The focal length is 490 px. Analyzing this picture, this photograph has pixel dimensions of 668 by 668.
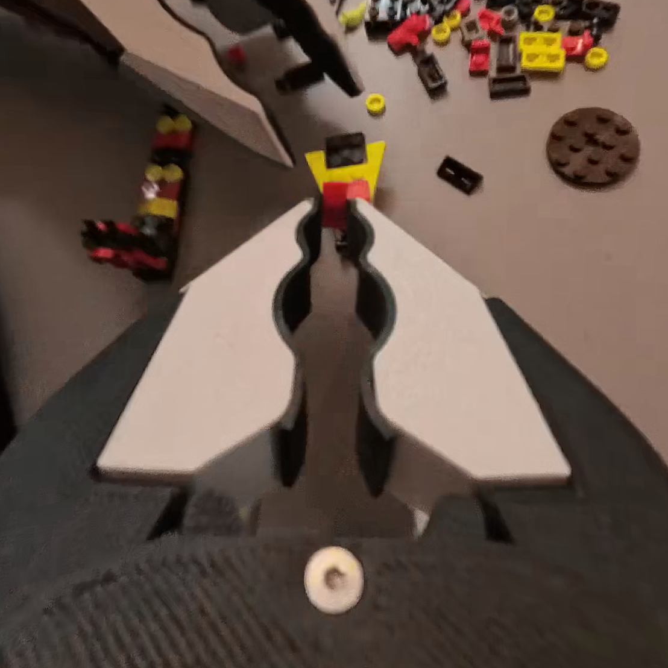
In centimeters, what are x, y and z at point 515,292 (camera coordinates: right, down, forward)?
(6.6, -1.7, 17.5)

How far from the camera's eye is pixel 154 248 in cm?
18.6

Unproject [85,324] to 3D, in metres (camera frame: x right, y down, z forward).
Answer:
(-0.104, -0.007, 0.208)

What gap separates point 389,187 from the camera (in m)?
0.189

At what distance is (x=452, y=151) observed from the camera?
0.607 feet

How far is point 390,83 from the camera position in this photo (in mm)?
193

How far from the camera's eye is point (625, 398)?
0.166m

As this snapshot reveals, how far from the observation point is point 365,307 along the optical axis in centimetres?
11.3

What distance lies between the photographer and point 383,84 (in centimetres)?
19.4

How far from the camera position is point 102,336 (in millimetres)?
205

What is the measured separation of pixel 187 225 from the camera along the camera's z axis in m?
0.204
